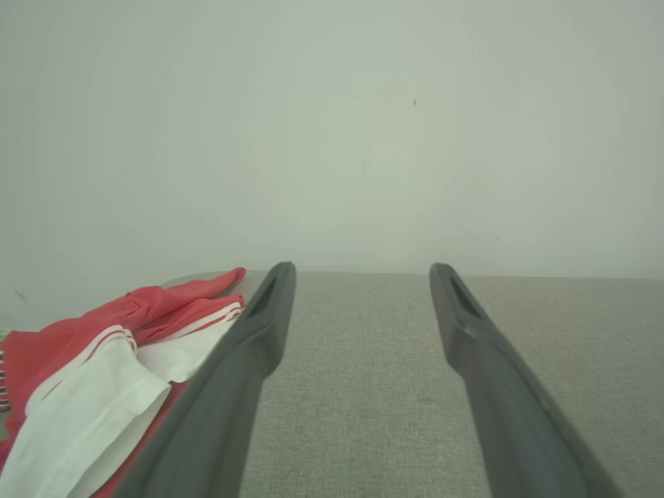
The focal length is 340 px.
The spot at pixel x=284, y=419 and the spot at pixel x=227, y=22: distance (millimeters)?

around 610 mm

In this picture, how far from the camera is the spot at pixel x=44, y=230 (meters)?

around 0.717 m

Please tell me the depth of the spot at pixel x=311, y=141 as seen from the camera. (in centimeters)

around 61.7 cm

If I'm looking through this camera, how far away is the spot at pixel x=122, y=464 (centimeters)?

around 21.1 cm

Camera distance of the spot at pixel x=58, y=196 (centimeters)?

around 68.8 cm

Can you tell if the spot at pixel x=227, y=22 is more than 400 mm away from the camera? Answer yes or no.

yes

